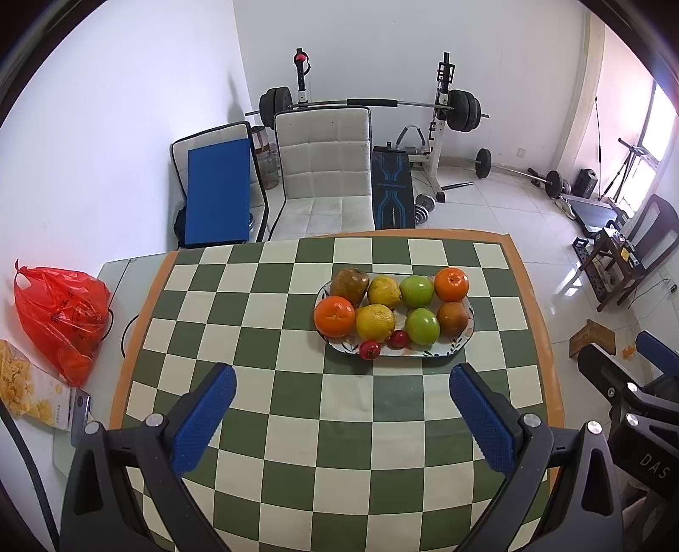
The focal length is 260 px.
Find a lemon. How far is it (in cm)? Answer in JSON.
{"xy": [376, 322], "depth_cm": 38.4}
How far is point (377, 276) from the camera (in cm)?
48.0
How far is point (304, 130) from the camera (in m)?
0.945
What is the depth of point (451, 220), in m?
1.699
